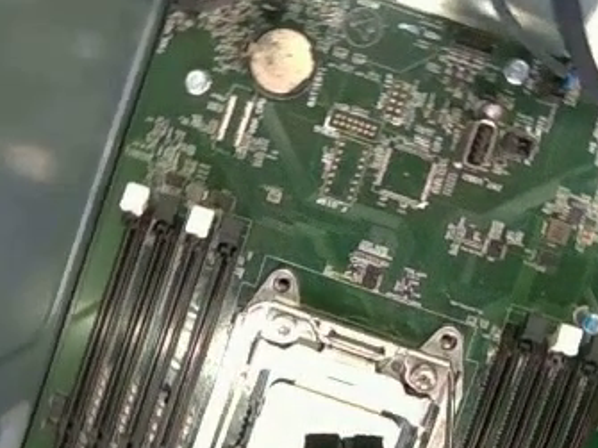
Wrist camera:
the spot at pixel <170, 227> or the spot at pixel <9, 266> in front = spot at pixel <9, 266>
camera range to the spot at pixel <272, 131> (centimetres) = 22.5
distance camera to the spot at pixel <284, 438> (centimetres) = 22.3
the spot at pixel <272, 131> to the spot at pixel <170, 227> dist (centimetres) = 4.4
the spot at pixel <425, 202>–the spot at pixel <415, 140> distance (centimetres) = 2.0
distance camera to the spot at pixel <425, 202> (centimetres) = 22.5
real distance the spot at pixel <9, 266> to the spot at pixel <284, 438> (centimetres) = 9.9
